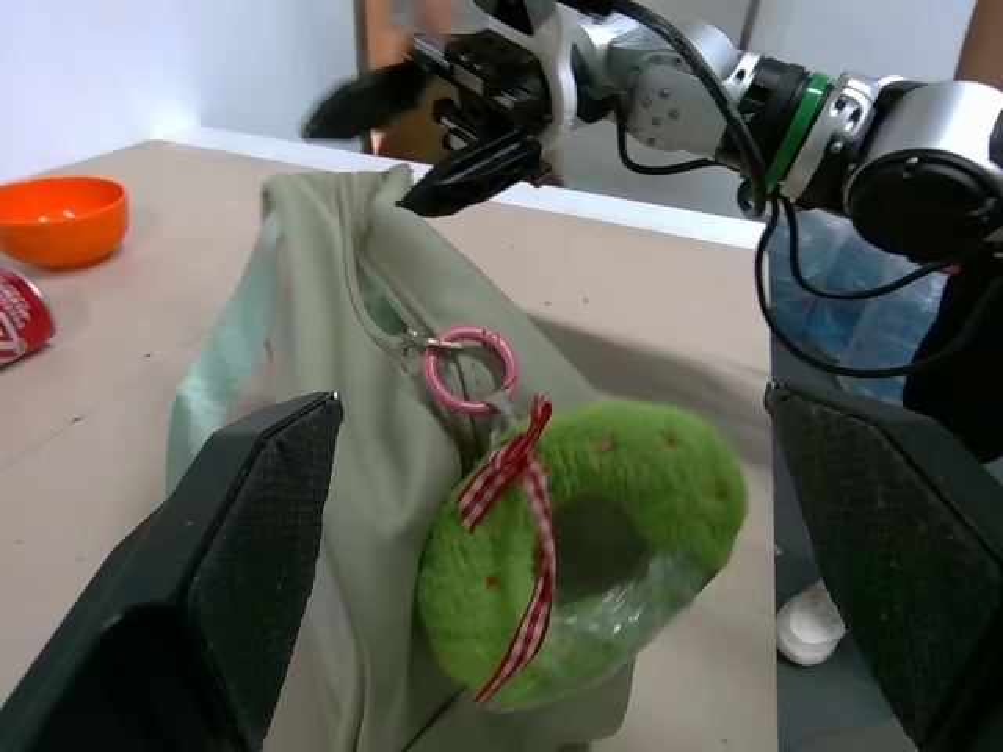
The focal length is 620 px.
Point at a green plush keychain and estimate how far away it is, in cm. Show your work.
Position in the image: (646, 489)
Opposite edges: (443, 665), (705, 424)
Apparent size = sqrt((705 - 443)^2 + (665 - 424)^2) = 356 px
True size ≈ 8.3 cm
Distance from the camera = focal length * true size / apparent size = 620 * 8.3 / 356 = 14.5 cm
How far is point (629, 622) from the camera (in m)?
0.15
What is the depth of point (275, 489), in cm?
7.7
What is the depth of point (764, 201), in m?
0.34
